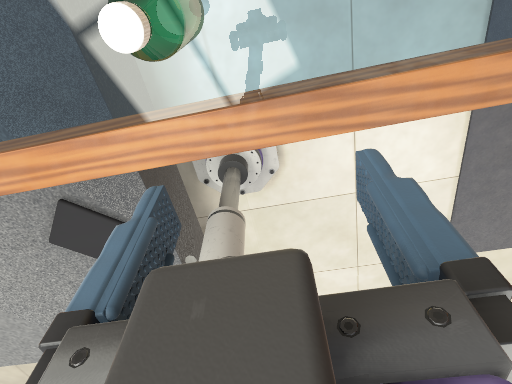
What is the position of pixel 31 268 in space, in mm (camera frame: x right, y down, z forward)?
(-781, 266, 1068)

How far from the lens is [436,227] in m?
0.09

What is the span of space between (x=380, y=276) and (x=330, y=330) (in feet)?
6.10

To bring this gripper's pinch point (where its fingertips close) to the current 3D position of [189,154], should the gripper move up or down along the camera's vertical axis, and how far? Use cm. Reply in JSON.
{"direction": "up", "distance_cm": 5.6}

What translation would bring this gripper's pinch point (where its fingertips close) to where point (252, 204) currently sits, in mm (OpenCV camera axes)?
(-20, 60, 1298)

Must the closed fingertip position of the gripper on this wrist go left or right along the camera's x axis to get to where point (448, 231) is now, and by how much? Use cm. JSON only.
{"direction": "right", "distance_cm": 5.5}

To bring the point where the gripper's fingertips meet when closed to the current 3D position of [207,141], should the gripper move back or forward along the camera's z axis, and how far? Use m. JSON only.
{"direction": "forward", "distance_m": 0.292}

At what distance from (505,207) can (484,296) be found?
1.77m

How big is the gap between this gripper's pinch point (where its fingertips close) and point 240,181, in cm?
97.7

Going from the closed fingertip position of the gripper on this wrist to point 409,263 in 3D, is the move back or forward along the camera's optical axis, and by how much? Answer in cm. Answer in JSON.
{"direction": "back", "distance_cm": 6.9}

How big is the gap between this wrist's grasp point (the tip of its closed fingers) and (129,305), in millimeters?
80

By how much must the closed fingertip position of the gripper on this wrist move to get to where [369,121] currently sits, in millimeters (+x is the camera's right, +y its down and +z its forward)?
(157, -99, 274)

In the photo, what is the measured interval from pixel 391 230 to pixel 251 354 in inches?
2.99

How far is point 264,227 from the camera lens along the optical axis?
153.5 centimetres

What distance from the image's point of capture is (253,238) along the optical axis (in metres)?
1.58

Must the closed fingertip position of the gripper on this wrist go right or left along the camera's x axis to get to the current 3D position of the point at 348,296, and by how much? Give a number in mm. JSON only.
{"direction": "right", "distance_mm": 18}

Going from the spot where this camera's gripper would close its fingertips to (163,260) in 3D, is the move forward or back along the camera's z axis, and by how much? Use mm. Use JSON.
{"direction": "back", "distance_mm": 19}

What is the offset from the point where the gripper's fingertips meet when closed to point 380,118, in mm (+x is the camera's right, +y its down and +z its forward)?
(171, -103, 272)

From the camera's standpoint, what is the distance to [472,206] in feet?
4.74

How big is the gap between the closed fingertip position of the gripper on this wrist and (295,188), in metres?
1.26
